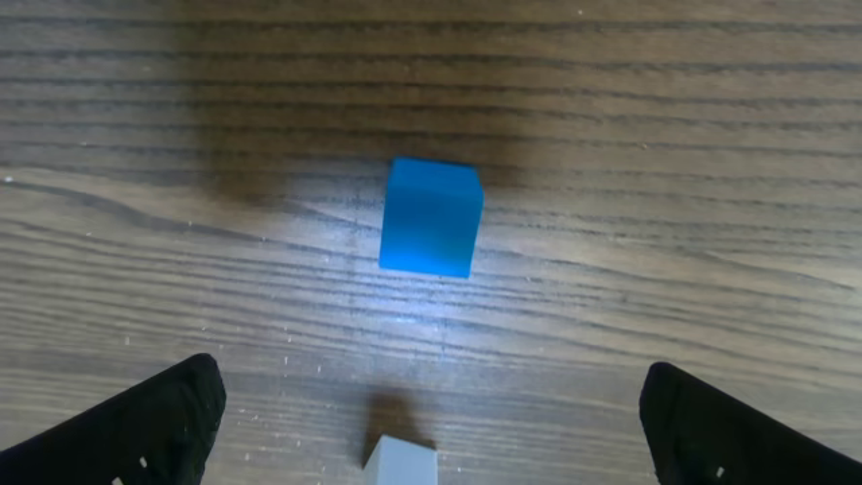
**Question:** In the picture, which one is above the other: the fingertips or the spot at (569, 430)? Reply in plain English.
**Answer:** In the picture, the fingertips are above the spot at (569, 430).

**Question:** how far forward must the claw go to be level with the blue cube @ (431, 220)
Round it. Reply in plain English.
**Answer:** Projected onto the approach axis, the distance from the fingertips to the blue cube @ (431, 220) comes to 4 centimeters.

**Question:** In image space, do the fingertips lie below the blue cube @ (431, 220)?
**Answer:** Yes.

